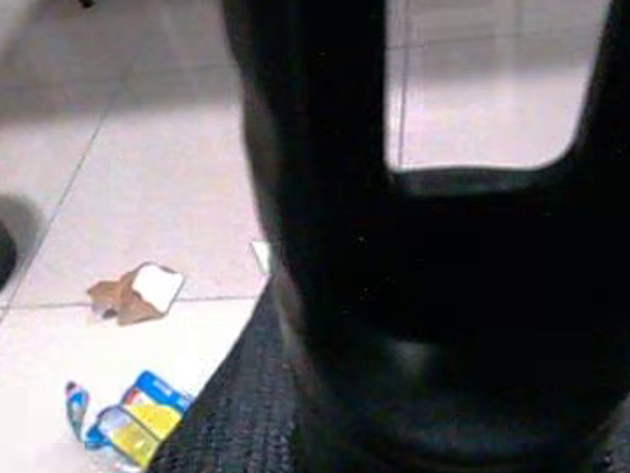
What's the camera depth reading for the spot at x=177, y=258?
Around 98.8 cm.
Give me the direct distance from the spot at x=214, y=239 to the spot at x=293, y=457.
Around 94.3 cm.
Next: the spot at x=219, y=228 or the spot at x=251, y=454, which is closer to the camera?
The spot at x=251, y=454.
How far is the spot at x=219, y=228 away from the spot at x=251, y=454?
Around 95.3 cm.
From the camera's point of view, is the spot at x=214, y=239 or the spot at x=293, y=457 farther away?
The spot at x=214, y=239.
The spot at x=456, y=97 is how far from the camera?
Around 107.7 cm.
